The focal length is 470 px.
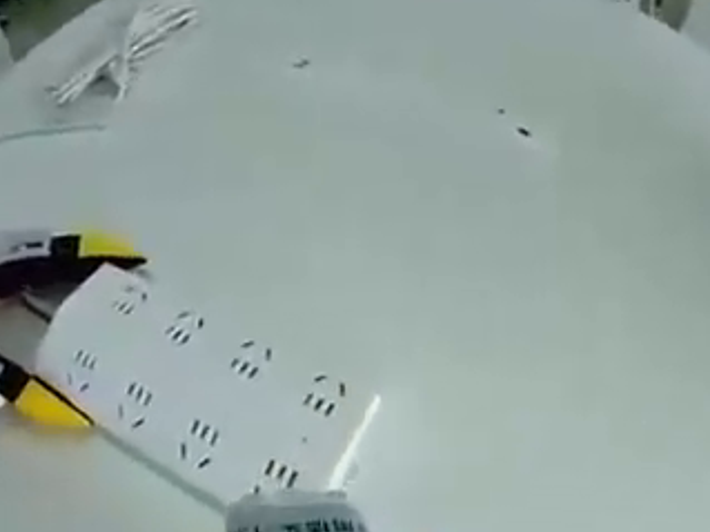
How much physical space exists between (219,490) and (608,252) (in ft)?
1.03

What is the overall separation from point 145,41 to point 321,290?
15.69 inches

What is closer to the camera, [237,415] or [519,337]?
[237,415]

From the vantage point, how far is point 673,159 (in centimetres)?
40.4

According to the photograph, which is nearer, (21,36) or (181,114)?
(181,114)

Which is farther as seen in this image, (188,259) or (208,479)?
(188,259)

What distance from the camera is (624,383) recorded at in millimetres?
266

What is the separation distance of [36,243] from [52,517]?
7.36 inches

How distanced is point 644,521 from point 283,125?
1.323ft

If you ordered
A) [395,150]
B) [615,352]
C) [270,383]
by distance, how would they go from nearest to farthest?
[270,383]
[615,352]
[395,150]

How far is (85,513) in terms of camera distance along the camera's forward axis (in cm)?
21.4

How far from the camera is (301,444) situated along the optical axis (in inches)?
8.44

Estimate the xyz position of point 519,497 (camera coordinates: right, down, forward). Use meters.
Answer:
(0.095, 0.123, 0.226)

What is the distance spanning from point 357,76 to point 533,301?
27.9 cm

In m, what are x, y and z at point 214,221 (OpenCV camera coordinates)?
(-0.102, -0.035, 0.335)

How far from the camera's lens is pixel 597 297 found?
0.991ft

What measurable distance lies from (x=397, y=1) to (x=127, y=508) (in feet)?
2.08

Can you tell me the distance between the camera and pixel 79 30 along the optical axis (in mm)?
581

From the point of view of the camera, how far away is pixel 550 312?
29.4 centimetres

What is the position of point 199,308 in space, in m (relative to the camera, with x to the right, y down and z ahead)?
(-0.093, 0.024, 0.270)

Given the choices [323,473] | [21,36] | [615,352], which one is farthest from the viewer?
[21,36]

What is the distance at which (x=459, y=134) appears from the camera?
392 mm

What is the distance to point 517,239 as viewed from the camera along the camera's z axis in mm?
328
